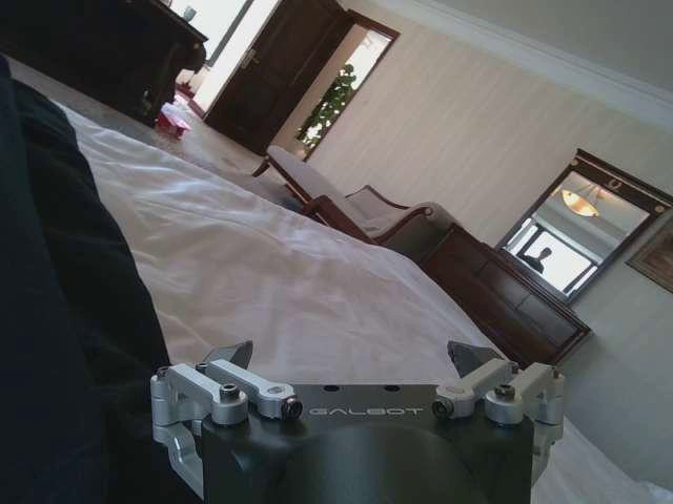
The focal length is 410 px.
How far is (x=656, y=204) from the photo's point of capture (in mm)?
2765

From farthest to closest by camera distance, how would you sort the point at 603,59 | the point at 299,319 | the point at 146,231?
the point at 603,59, the point at 299,319, the point at 146,231

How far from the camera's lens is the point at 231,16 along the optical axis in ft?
16.129

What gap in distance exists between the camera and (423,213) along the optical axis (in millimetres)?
3010

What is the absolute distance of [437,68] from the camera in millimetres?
4055

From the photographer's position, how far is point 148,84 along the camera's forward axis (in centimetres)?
321.6

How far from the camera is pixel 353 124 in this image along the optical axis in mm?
4528

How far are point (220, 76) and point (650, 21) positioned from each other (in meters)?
3.999

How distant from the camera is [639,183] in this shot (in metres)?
2.831

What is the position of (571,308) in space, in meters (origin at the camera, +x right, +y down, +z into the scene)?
(1.743, 0.384, 2.970)

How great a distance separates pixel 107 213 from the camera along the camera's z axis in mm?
387

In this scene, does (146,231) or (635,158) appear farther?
(635,158)

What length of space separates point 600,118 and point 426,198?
4.827ft

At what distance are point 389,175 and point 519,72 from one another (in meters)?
1.442

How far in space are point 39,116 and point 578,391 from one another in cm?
333.5

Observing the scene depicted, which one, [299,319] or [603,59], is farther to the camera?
[603,59]

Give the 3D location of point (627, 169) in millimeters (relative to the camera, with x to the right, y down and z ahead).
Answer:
(2147, -625, 2961)
